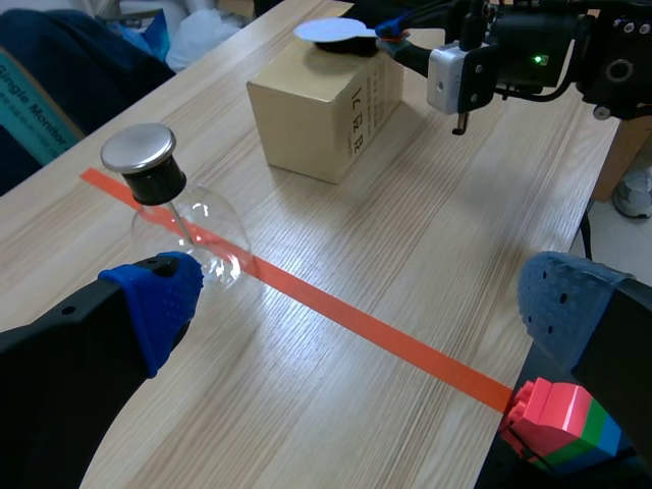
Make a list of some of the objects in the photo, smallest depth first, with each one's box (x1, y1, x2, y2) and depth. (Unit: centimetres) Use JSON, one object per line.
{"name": "colorful toy block", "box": [499, 378, 620, 475], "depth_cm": 24.7}
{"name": "clear glass bottle", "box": [101, 123, 252, 290], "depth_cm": 29.6}
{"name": "orange tape strip", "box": [80, 168, 512, 413], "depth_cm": 29.6}
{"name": "beige cardboard box", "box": [248, 39, 403, 183], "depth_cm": 37.3}
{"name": "white plastic bag", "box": [166, 9, 240, 72], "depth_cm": 208.2}

